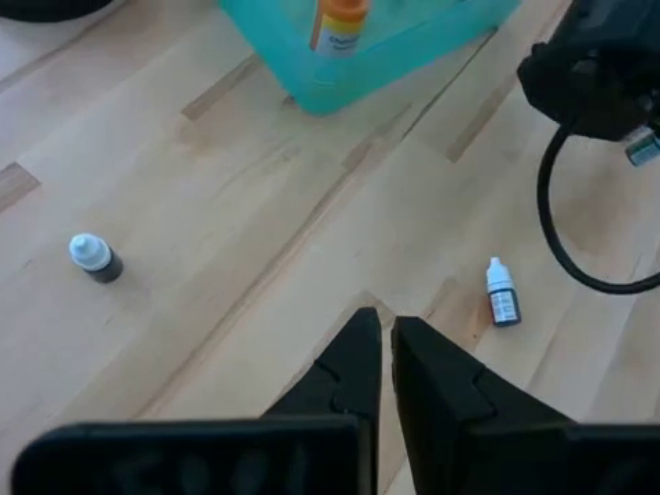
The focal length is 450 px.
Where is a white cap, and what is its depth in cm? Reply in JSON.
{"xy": [88, 248], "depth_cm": 22.9}
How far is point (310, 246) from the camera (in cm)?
30.0
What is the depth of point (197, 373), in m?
0.258
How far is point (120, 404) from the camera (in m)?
0.244
